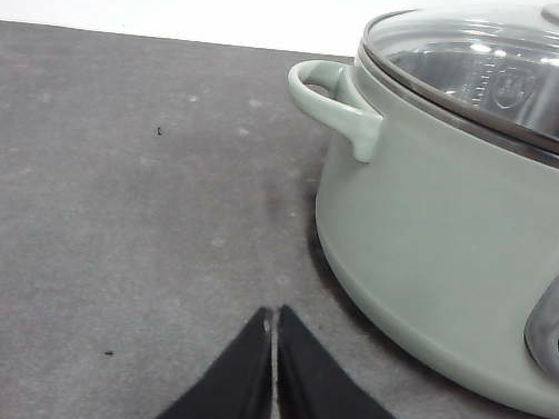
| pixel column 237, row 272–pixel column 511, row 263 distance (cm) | 16.5 |
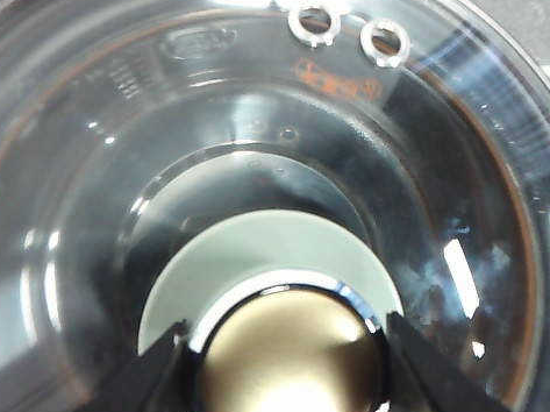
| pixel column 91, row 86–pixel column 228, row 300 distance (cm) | 11.8 |
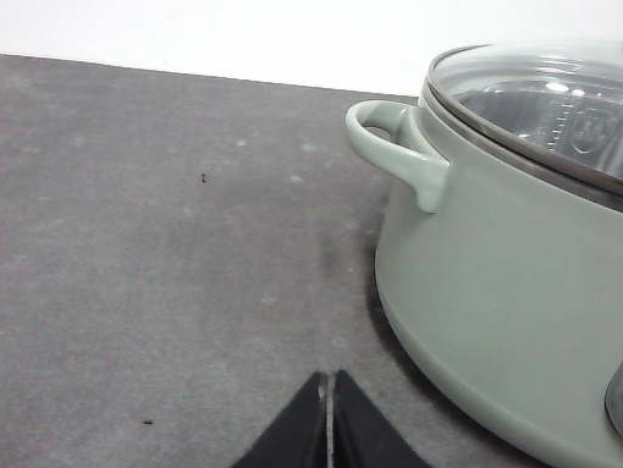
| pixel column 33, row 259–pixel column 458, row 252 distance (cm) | 25.8 |
